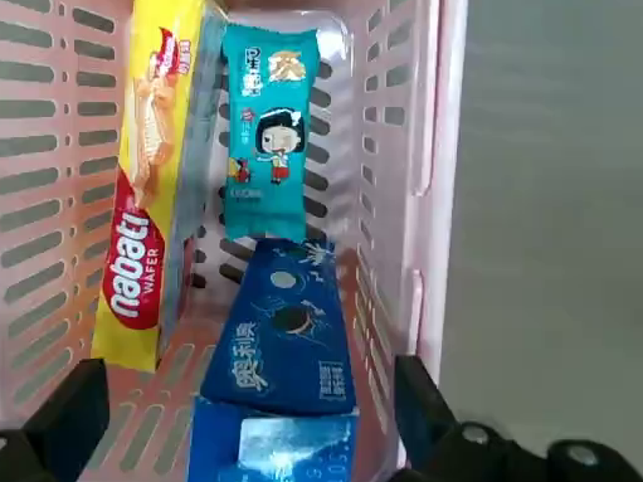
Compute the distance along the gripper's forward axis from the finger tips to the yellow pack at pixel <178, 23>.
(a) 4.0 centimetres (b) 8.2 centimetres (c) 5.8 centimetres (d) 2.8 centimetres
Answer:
b
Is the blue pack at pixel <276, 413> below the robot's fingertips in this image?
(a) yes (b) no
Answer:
a
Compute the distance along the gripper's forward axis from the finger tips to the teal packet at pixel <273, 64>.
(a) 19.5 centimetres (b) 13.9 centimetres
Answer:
b
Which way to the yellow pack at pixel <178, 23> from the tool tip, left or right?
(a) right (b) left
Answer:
b
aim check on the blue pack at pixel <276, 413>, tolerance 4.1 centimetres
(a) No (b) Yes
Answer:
b
